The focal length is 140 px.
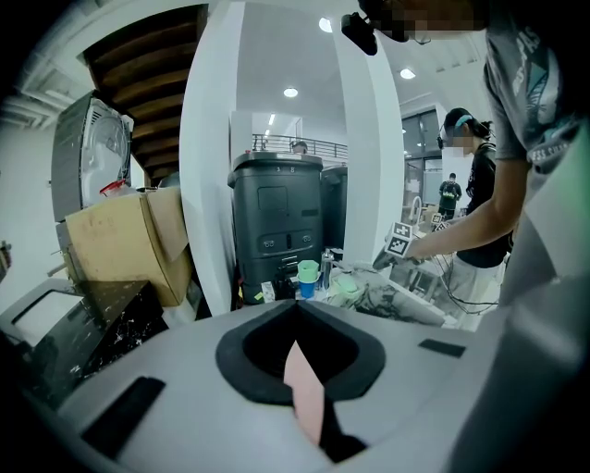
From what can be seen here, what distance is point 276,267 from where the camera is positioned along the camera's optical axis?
2.703 ft

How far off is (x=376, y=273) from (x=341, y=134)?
16.728 ft

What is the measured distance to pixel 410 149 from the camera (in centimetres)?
372.9

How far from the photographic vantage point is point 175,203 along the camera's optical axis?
470mm

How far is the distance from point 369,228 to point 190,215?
847 millimetres

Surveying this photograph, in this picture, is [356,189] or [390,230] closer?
[390,230]

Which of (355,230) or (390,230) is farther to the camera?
(355,230)

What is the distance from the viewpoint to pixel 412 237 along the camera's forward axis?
35.3 centimetres

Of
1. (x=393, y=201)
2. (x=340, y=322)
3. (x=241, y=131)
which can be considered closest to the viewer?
(x=340, y=322)

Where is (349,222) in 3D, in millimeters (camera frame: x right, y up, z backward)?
(324, 83, -802)

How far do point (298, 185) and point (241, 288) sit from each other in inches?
28.98

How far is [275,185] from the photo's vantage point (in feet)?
2.321

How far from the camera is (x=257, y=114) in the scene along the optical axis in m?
3.218

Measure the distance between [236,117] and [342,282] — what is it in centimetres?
203.7

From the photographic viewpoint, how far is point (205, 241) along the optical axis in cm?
58.7

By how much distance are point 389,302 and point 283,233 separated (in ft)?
1.998

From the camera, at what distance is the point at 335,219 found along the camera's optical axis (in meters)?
1.106

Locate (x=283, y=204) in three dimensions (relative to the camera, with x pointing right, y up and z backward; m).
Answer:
(-0.063, 0.177, -0.748)

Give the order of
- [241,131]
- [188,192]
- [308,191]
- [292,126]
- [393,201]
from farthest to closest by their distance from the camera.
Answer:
1. [292,126]
2. [241,131]
3. [308,191]
4. [393,201]
5. [188,192]

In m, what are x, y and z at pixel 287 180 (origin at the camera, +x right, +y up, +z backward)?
(-0.043, 0.306, -0.723)

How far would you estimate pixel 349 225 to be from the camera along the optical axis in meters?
0.805

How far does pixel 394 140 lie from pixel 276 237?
0.799 metres

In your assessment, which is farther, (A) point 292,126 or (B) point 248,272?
(A) point 292,126
